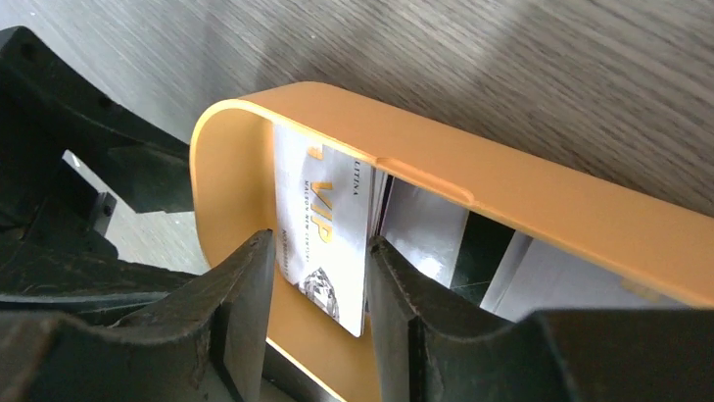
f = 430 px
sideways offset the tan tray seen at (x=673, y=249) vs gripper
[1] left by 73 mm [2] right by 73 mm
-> 2
